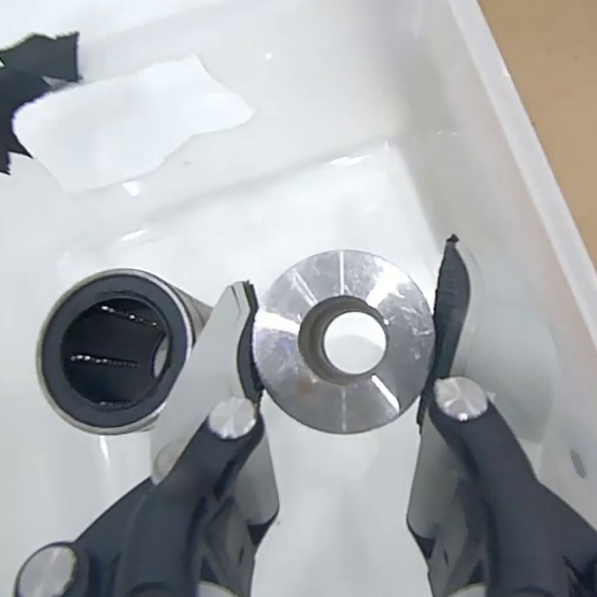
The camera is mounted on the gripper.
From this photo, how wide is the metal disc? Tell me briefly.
That'd be about 0.038 metres.
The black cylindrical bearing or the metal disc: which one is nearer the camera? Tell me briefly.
Looks like the metal disc.
